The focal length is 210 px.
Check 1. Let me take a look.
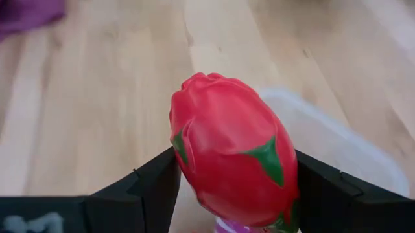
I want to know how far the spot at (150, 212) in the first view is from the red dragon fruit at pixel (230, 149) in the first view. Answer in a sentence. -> The 3D distance between the spot at (150, 212) in the first view and the red dragon fruit at pixel (230, 149) in the first view comes to 1.3 inches.
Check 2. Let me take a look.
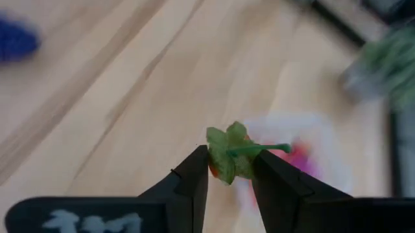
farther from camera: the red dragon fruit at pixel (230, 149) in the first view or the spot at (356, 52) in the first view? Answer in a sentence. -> Of the pair the red dragon fruit at pixel (230, 149) in the first view and the spot at (356, 52) in the first view, the one farther out is the spot at (356, 52) in the first view.
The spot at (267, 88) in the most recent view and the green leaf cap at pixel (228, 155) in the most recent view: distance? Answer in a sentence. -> The distance of the spot at (267, 88) in the most recent view from the green leaf cap at pixel (228, 155) in the most recent view is about 11.7 inches.
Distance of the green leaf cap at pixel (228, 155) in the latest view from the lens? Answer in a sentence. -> Along the camera's viewing axis, the green leaf cap at pixel (228, 155) in the latest view is 3.8 inches out.
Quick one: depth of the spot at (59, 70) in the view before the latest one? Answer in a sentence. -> The distance from the camera to the spot at (59, 70) in the view before the latest one is 10.9 inches.
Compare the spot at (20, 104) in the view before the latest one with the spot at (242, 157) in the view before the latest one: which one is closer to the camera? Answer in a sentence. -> Between the spot at (20, 104) in the view before the latest one and the spot at (242, 157) in the view before the latest one, the one closer to the camera is the spot at (242, 157) in the view before the latest one.
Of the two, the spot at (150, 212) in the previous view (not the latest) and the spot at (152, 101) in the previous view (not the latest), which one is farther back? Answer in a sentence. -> Comparing the spot at (152, 101) in the previous view (not the latest) and the spot at (150, 212) in the previous view (not the latest), the more distant object is the spot at (152, 101) in the previous view (not the latest).
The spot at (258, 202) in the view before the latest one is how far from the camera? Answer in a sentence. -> Along the camera's viewing axis, the spot at (258, 202) in the view before the latest one is 2.8 inches out.
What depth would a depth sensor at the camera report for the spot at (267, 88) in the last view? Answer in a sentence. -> The range from the camera to the spot at (267, 88) in the last view is 14.5 inches.
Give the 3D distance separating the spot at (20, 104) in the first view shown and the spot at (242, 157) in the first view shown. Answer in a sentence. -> From the spot at (20, 104) in the first view shown to the spot at (242, 157) in the first view shown it is 12.2 inches.
